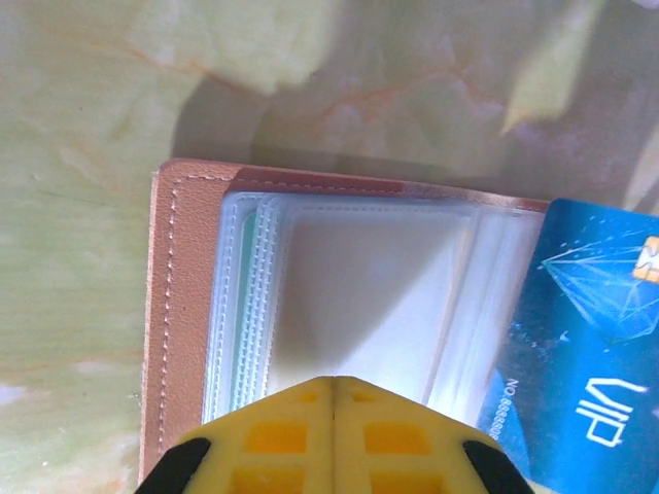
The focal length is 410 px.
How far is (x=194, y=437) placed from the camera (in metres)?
0.065

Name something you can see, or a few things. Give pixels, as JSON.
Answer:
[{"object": "blue credit card", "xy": [597, 339]}]

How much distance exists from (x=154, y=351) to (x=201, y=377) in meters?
0.011

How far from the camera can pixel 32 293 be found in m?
0.073

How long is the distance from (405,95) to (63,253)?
0.266ft

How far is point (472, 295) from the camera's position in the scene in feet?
0.412

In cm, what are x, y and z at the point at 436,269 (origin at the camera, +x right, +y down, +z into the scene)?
(2.8, 0.6, 10.8)

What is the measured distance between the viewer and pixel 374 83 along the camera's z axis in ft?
0.306

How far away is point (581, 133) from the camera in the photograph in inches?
5.48

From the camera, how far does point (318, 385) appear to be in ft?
0.275

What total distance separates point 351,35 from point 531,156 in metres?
0.076

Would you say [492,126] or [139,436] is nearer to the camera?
[139,436]

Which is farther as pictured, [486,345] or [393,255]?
[486,345]

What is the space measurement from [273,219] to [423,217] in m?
0.040

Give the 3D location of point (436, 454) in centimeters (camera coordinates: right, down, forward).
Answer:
(1.6, 3.1, 6.1)

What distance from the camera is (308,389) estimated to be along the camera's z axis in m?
0.083

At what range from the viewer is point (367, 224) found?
0.301ft

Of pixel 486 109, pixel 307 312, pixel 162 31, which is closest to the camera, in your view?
pixel 162 31
